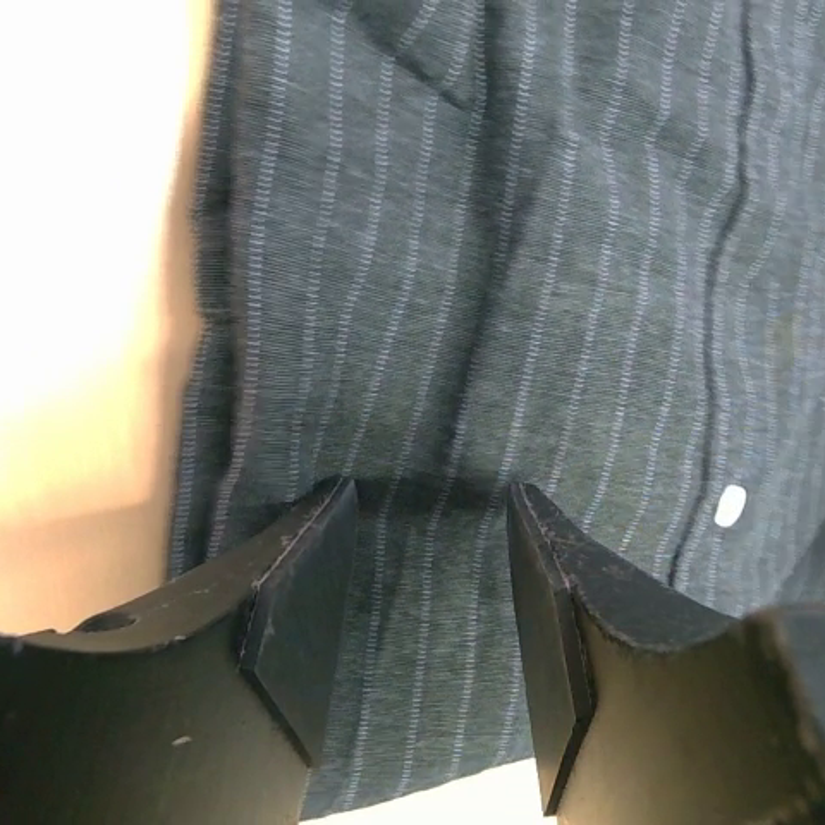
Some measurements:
**Ignoring left-right and up-down, how far ahead of the fingers along the gripper's axis is the white button?**
The approach-axis offset between the TCP and the white button is 35 millimetres.

**What lateral offset do the fingertips have to make up to be aligned with the white button?**
The arm's lateral step to align the jaws with the white button is 95 millimetres right.

